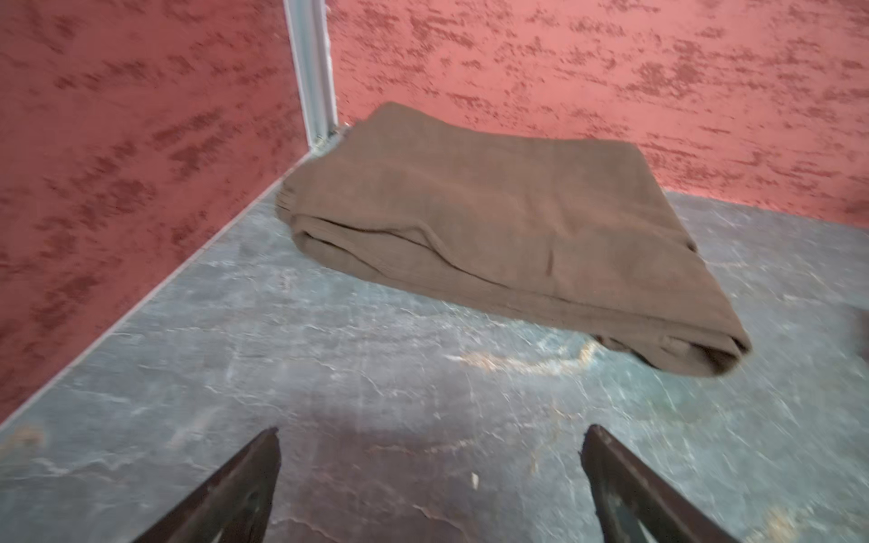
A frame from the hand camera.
The forward offset of the cloth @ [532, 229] from the gripper's fingertips along the approach axis is 16 cm.
The off-center distance of the cloth from the gripper centerline is 8 cm right.
